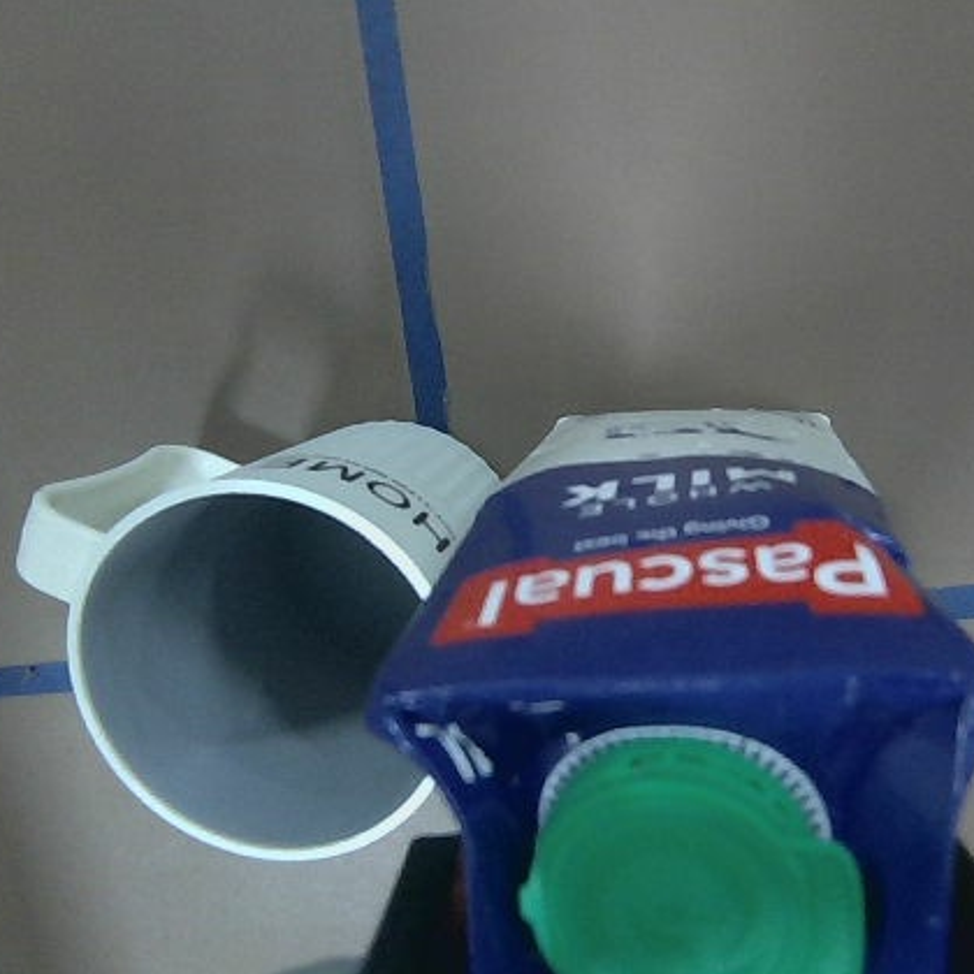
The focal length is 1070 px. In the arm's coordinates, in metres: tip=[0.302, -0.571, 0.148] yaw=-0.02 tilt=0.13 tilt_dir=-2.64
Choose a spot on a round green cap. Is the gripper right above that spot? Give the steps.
Round green cap: at (685, 900)
Spot straight below the gripper: (704, 615)
Gap right in the picture ≈ 0.003 m
Gap up in the picture ≈ 0.024 m, after correcting for the viewing angle (in raw pixels, the point is below the landing spot)
Picture right, in the arm's axes = (cos(yaw), sin(yaw)) = (cos(-0.02), sin(-0.02)) = (1.000, -0.020)
Picture up, in the arm's axes = (-sin(yaw), cos(yaw)) = (0.020, 1.000)
Move = gap right × picture right + gap up × picture up = 0.003 × (1.000, -0.020) + 0.024 × (0.020, 1.000) = (0.003, 0.024) m
Goal = tip + move = (0.302, -0.571) + (0.003, 0.024) = (0.305, -0.547) m
Length of the move = √(0.003² + 0.024²) = 0.024 m
Lined up (within 0.02 m)? 0.024 ≥ 0.02, so no
